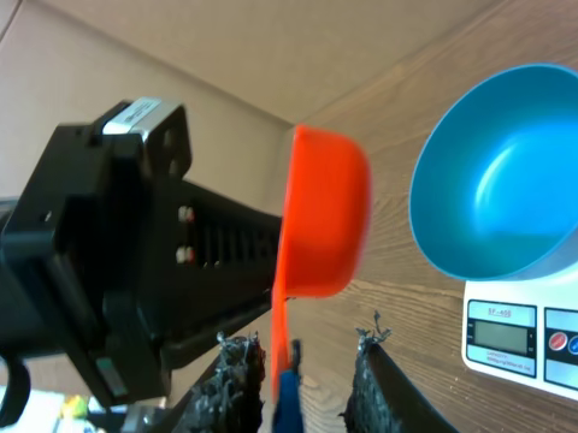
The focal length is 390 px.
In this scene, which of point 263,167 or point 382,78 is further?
point 263,167

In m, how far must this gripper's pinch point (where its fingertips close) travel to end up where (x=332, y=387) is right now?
0.491

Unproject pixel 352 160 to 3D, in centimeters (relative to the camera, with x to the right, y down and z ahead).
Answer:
(2.0, -1.8, 12.5)

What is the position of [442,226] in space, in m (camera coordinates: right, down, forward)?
(0.139, 0.009, 0.346)

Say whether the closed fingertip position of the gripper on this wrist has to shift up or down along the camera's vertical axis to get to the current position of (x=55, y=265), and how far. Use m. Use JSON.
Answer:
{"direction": "up", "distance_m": 0.022}

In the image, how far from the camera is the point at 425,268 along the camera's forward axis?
44.7 cm

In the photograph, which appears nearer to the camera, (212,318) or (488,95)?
(212,318)

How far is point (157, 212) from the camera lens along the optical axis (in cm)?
14.4

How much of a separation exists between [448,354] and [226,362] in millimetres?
370

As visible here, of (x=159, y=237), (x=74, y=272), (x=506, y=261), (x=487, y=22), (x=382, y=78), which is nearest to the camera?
(x=74, y=272)

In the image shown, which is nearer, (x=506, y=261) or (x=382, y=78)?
(x=506, y=261)

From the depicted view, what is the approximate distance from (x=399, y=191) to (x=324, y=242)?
44.2 cm

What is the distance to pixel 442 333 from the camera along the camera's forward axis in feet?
1.308

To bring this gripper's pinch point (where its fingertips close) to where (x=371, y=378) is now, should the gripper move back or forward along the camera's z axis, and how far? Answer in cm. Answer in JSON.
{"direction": "back", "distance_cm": 2.1}

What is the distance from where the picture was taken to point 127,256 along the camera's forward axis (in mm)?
130

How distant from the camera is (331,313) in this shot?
596 millimetres

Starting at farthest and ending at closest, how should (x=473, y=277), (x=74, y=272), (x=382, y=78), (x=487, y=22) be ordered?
(x=382, y=78), (x=487, y=22), (x=473, y=277), (x=74, y=272)

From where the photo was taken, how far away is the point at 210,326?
0.144 m

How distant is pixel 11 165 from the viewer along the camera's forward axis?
0.790m

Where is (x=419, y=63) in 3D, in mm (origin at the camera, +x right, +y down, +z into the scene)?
(199, -234, 581)

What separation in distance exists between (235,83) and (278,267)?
0.785 m

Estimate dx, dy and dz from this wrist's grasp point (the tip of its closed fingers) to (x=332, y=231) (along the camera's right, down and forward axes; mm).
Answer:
(8, -30, 23)

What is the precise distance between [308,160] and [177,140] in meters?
0.099

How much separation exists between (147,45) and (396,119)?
0.520 m

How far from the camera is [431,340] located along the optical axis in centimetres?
40.9

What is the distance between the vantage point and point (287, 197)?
0.117m

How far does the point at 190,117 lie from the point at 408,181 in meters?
0.570
